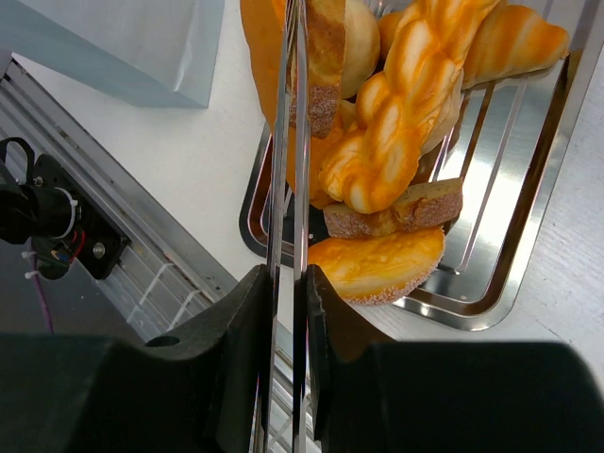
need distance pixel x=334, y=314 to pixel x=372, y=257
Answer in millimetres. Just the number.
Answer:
196
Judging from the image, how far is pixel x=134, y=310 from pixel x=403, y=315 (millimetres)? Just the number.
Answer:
317
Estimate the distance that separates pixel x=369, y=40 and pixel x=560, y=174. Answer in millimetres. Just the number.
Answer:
184
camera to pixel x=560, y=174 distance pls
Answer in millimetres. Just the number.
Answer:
287
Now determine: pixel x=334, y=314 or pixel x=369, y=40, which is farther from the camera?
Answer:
pixel x=369, y=40
